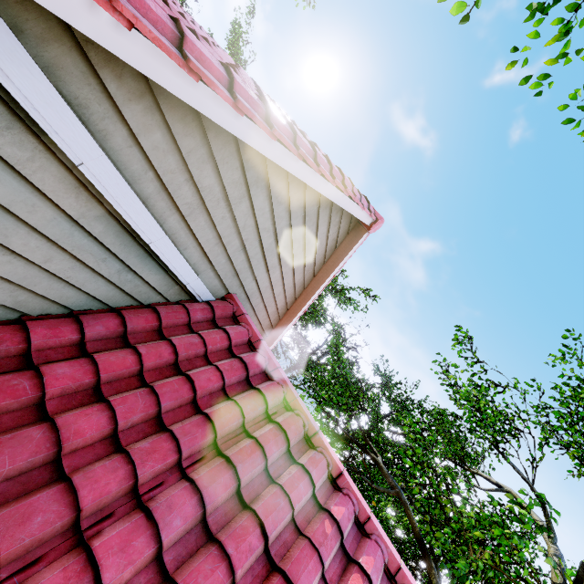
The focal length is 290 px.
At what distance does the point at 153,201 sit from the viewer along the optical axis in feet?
8.63

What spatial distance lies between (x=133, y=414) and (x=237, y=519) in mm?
1406

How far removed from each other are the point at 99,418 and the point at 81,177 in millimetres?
2022

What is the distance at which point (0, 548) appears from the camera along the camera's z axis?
183 cm

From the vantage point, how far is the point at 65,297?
2.94m

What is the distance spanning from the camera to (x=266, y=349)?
4496mm

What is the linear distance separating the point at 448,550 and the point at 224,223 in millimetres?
6026

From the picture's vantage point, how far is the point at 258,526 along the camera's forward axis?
280 centimetres

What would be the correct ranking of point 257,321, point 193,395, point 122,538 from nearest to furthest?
point 122,538, point 193,395, point 257,321

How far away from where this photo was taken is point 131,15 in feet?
4.65

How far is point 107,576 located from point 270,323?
551cm

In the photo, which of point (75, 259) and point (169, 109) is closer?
point (169, 109)

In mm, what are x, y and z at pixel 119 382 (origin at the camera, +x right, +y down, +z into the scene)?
(-1758, 923, 2969)

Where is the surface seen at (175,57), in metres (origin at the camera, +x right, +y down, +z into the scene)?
(-0.65, -1.32, 1.64)

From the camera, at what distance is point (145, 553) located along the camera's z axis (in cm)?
223

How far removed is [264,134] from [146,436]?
2.95 metres

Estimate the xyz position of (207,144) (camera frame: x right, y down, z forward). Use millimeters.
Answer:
(-723, -1262, 2500)

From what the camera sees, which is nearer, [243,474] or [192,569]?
[192,569]

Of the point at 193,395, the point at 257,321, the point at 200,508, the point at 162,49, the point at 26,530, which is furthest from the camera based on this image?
the point at 257,321

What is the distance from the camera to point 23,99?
160 centimetres

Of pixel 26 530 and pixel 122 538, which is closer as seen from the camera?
pixel 26 530

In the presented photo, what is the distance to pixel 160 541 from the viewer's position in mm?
2326

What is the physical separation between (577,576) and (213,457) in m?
7.42
